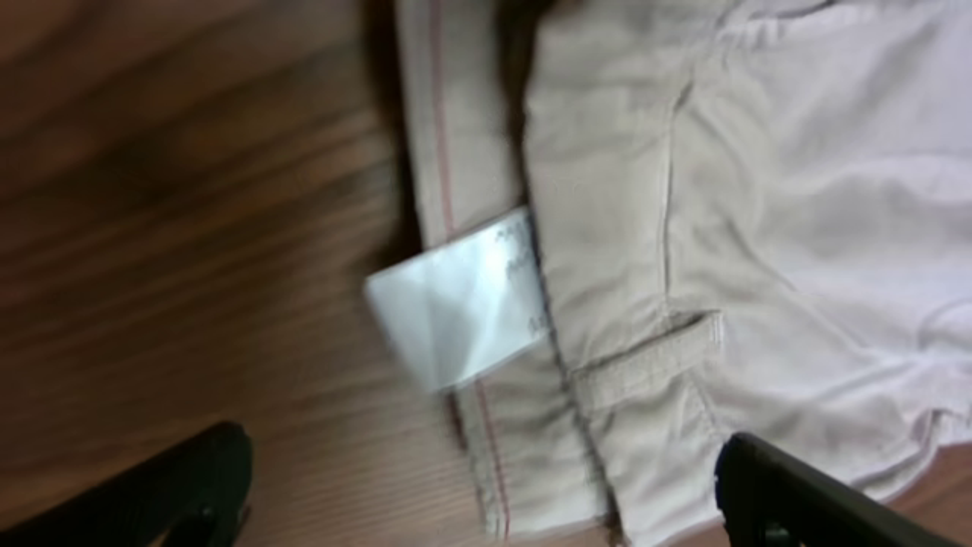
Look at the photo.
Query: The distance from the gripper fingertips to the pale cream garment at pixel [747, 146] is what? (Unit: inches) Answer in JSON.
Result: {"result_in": 4.2}
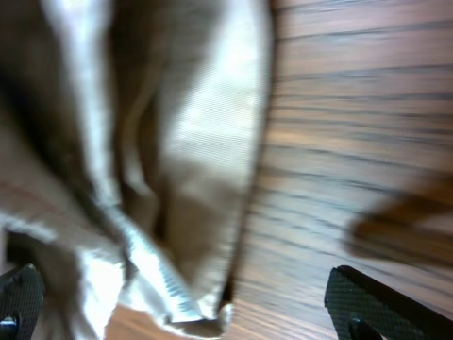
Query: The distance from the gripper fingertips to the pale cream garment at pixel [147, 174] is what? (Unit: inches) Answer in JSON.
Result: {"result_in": 1.9}
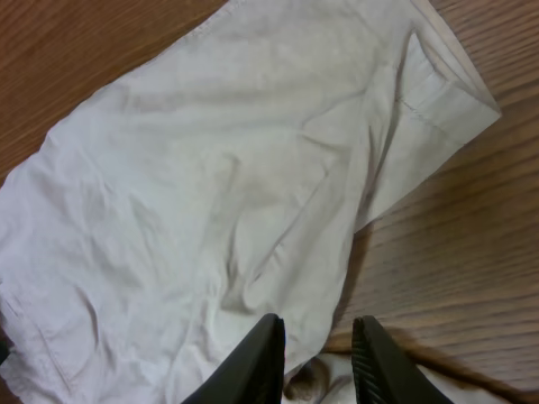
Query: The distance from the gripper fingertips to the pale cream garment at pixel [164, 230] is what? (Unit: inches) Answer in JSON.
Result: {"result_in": 9.6}
